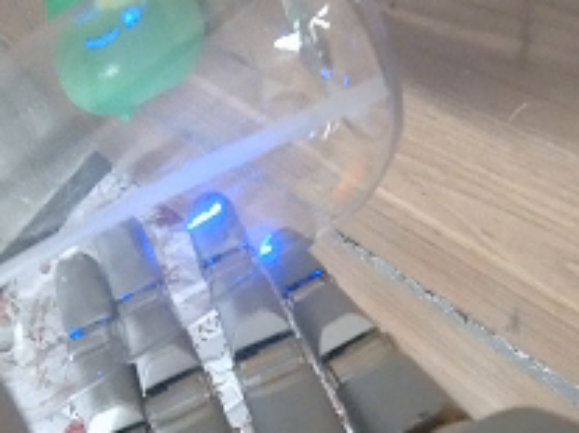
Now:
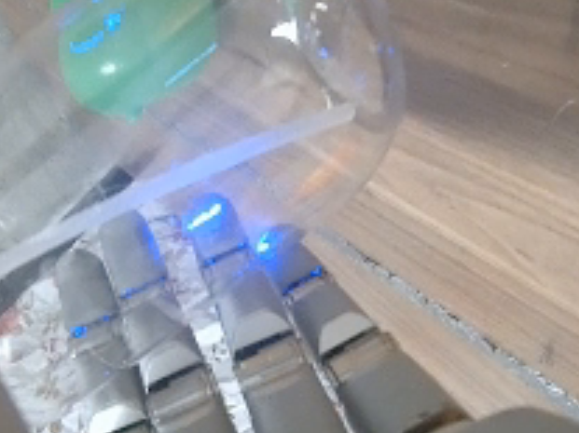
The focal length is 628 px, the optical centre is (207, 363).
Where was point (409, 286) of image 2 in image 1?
[387, 264]
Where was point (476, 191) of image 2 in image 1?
[446, 179]
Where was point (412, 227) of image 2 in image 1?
[388, 211]
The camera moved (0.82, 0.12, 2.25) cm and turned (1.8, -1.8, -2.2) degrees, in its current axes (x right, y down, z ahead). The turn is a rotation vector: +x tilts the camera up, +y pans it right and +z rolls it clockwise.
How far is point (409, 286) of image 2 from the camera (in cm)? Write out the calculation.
In image 1: (387, 264)
Lens distortion: small, but non-square pixels can throw off triangulation
Depth ~ 34.1 cm
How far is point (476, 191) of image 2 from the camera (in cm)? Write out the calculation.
In image 1: (446, 179)
Lens distortion: small, but non-square pixels can throw off triangulation
Depth ~ 22.2 cm
